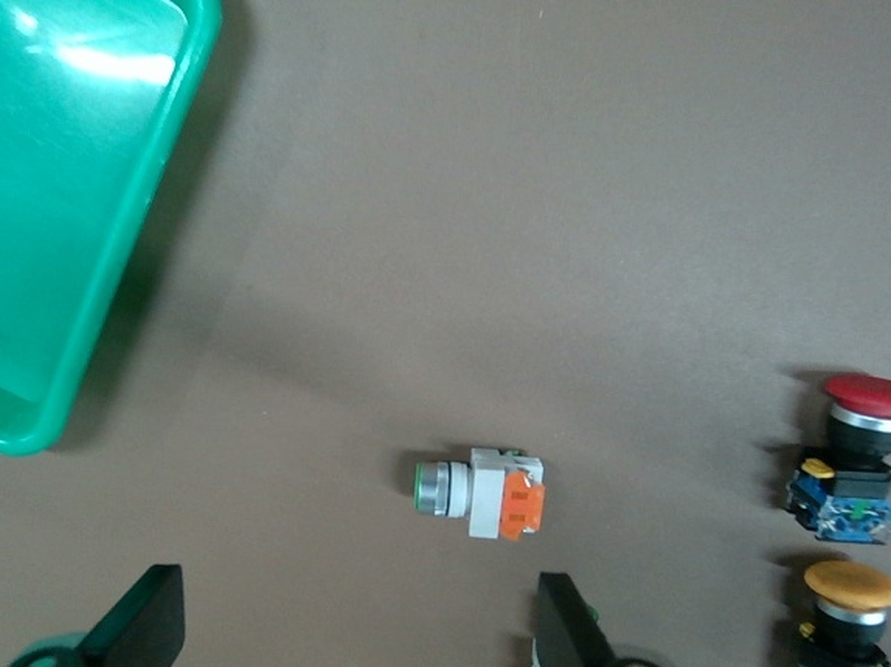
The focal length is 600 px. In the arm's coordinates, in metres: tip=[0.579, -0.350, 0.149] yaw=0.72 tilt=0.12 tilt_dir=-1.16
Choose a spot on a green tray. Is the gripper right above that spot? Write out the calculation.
Green tray: pixel (86, 309)
Going straight down, the gripper lands at: (390, 436)
Error right in the image ≈ -0.139 m
Error up in the image ≈ 0.072 m
Image right, in the arm's axes = (cos(yaw), sin(yaw)) = (cos(0.72), sin(0.72)) = (0.752, 0.659)
Image up, in the arm's axes = (-sin(yaw), cos(yaw)) = (-0.659, 0.752)
Move = error right * image right + error up * image up = -0.139 * (0.752, 0.659) + 0.072 * (-0.659, 0.752) = (-0.152, -0.037) m
New position = tip + move = (0.579, -0.350) + (-0.152, -0.037) = (0.427, -0.387) m
Distance to move = sqrt((-0.152)^2 + (-0.037)^2) = 0.156 m
Lined up (within 0.02 m)? 0.156 >= 0.02, so no
